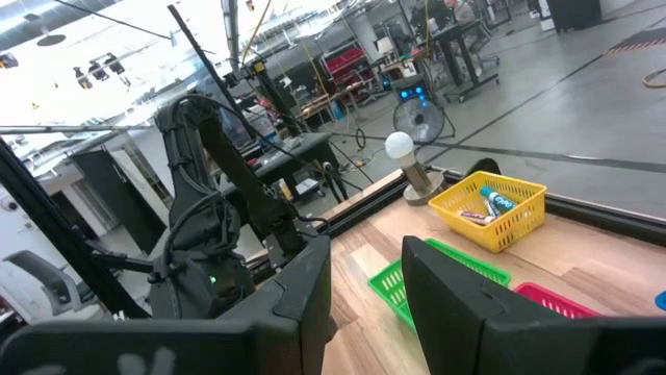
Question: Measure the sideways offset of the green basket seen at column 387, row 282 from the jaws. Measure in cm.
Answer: Right 6.2 cm

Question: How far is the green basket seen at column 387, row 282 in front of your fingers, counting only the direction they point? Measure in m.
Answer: 0.296 m

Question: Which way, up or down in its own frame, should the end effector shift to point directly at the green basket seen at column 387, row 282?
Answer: Down

